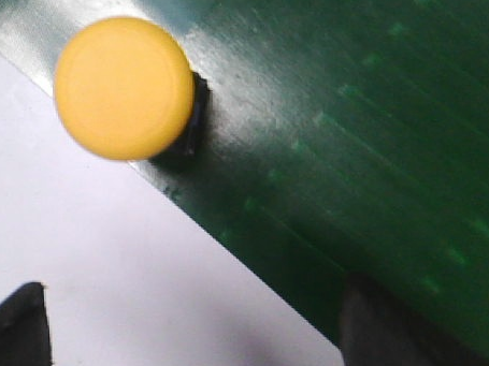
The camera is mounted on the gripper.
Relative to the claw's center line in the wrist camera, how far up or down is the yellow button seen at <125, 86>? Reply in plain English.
To line the gripper up with the yellow button seen at <125, 86> in its own frame, it must move 4.8cm up.

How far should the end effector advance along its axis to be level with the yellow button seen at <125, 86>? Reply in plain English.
The remaining forward travel before the fingers are even with the yellow button seen at <125, 86> is 1.9cm.

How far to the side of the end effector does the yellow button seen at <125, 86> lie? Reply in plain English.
The horizontal offset in the image from the tool tip to the yellow button seen at <125, 86> is 1.8cm to the left.

